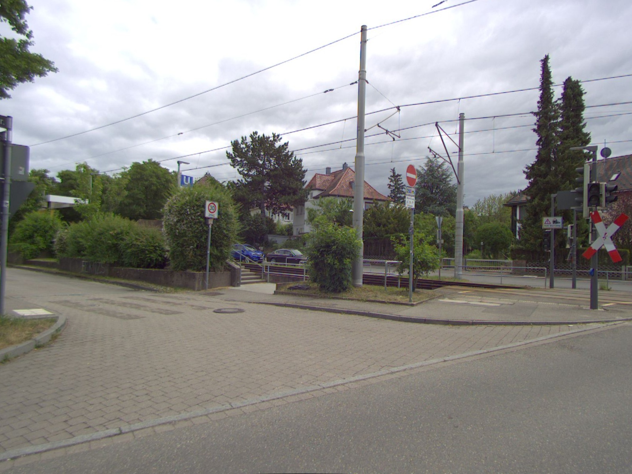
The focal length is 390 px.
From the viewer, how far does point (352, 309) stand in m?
9.50

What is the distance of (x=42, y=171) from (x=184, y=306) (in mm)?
23405

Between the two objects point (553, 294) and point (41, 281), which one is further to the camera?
point (41, 281)

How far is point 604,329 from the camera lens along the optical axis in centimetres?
754

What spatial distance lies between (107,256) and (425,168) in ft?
160

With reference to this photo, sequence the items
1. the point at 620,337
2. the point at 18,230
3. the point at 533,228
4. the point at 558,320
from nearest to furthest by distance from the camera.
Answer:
the point at 620,337 → the point at 558,320 → the point at 18,230 → the point at 533,228

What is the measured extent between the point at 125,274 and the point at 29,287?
4.52 metres

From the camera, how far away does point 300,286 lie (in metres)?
12.9

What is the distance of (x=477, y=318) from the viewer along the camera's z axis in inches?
334

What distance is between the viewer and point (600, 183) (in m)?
40.1

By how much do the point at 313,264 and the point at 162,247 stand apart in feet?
27.3

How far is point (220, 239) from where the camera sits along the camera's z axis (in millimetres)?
14931

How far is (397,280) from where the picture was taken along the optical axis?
15.3m

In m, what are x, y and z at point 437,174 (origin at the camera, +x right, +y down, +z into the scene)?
(17.74, -8.80, 57.38)

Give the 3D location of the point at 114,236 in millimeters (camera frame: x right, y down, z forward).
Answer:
(-9209, -42, 17491)

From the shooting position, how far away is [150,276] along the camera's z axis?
15448 millimetres

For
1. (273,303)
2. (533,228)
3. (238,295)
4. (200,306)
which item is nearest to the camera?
(200,306)

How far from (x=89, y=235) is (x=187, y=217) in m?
7.04

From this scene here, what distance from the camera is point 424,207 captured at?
56607 millimetres

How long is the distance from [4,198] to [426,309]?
882 centimetres

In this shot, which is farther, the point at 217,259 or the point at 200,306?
the point at 217,259

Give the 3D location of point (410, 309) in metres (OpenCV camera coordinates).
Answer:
(2.30, 1.68, 9.52)

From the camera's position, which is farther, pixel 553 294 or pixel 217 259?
pixel 217 259
